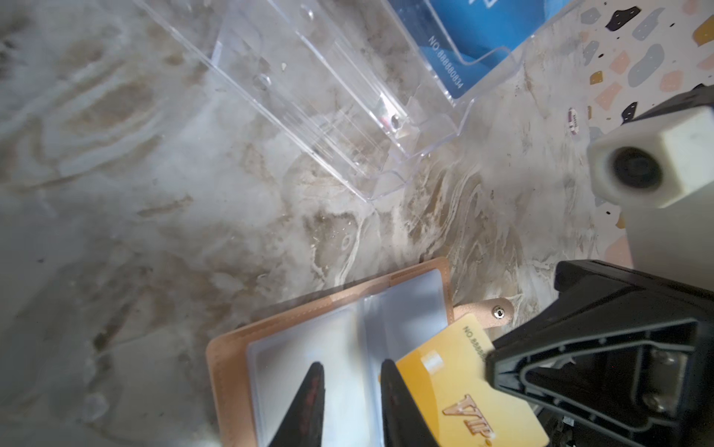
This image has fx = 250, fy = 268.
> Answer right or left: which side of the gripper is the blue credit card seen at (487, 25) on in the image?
right
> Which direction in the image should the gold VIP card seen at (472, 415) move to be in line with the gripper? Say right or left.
left
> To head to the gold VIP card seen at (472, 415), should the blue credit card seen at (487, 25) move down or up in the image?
down
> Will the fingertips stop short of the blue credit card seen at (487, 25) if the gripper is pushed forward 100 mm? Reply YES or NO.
NO.
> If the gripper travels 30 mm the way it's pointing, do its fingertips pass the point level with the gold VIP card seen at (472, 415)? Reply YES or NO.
YES.
